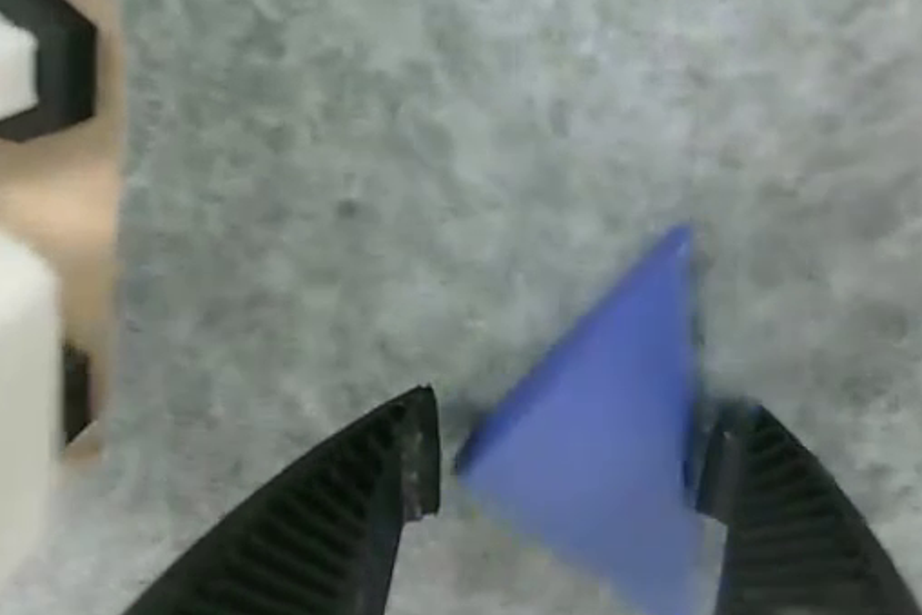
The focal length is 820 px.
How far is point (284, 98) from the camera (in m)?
0.11
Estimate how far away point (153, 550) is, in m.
0.15
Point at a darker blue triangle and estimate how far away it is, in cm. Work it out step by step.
Location: (605, 423)
Edge pixels: (477, 424), (700, 430)
Size in the image = √((700 − 477)² + (430 − 424)²) = 223 px
Physical size ≈ 3.3 cm
Depth = focal length × physical size / size in the image = 820 × 3.3 / 223 = 12.1 cm
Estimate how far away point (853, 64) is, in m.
0.10
